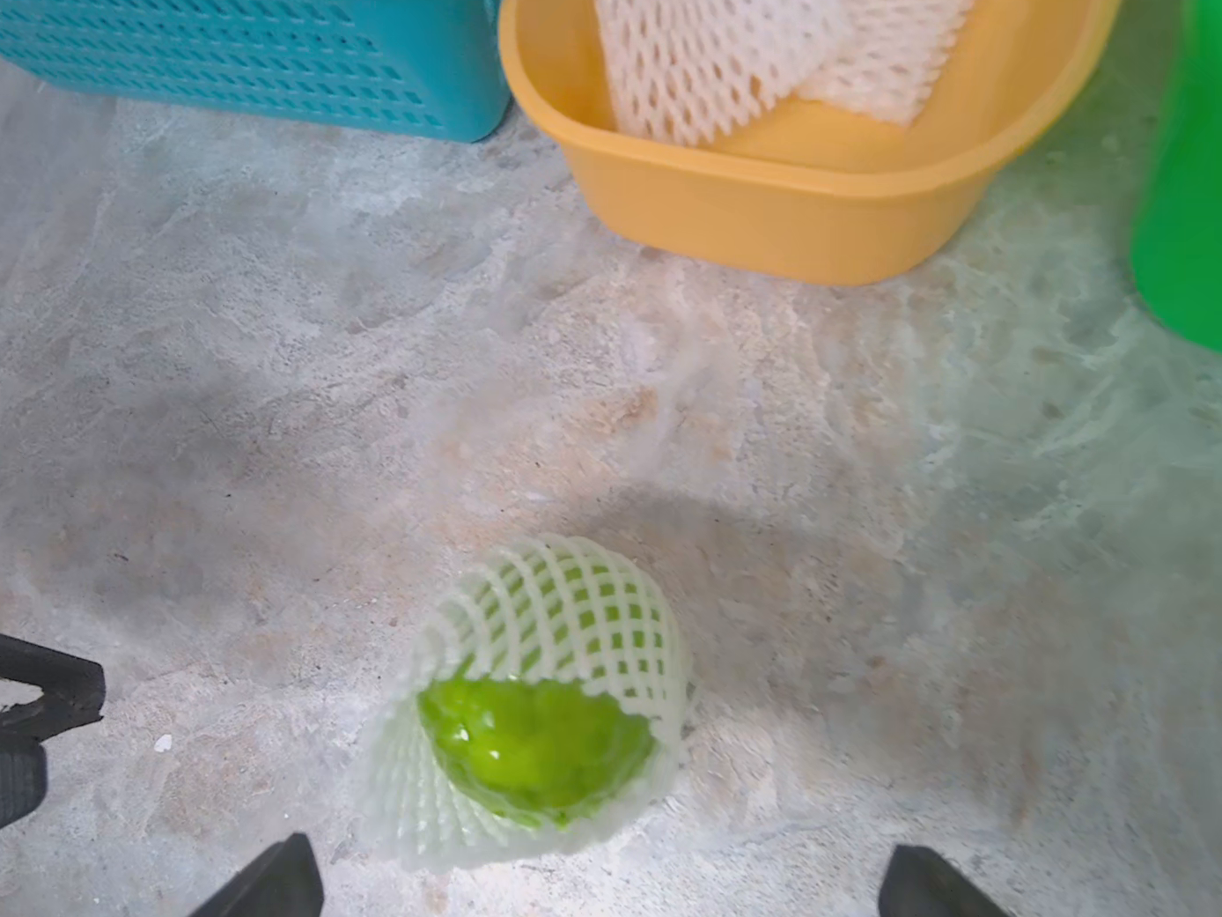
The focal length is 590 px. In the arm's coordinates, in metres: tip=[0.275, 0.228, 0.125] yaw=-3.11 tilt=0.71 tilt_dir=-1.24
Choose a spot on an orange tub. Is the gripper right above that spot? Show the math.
Orange tub: at (830, 198)
Where the gripper would land: (680, 763)
Offset right in the image ≈ 0.050 m
Offset up in the image ≈ 0.141 m
Image right, in the arm's axes = (cos(yaw), sin(yaw)) = (cos(-3.11), sin(-3.11)) = (-1.000, -0.032)
Image up, in the arm's axes = (-sin(yaw), cos(yaw)) = (0.032, -1.000)
Move = offset right × image right + offset up × image up = 0.050 × (-1.000, -0.032) + 0.141 × (0.032, -1.000) = (-0.045, -0.143) m
New position = tip + move = (0.275, 0.228) + (-0.045, -0.143) = (0.230, 0.085) m
Length of the move = √((-0.045)² + (-0.143)²) = 0.150 m
Lined up (within 0.02 m)? 0.150 ≥ 0.02, so no
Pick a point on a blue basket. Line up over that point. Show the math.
Blue basket: at (372, 51)
Where the gripper would land: (680, 763)
Offset right in the image ≈ -0.093 m
Offset up in the image ≈ 0.222 m
Image right, in the arm's axes = (cos(yaw), sin(yaw)) = (cos(-3.11), sin(-3.11)) = (-1.000, -0.032)
Image up, in the arm's axes = (-sin(yaw), cos(yaw)) = (0.032, -1.000)
Move = offset right × image right + offset up × image up = -0.093 × (-1.000, -0.032) + 0.222 × (0.032, -1.000) = (0.100, -0.219) m
New position = tip + move = (0.275, 0.228) + (0.100, -0.219) = (0.375, 0.009) m
Length of the move = √(0.100² + (-0.219)²) = 0.241 m
Already lined up (within 0.02 m)? 0.241 ≥ 0.02, so no
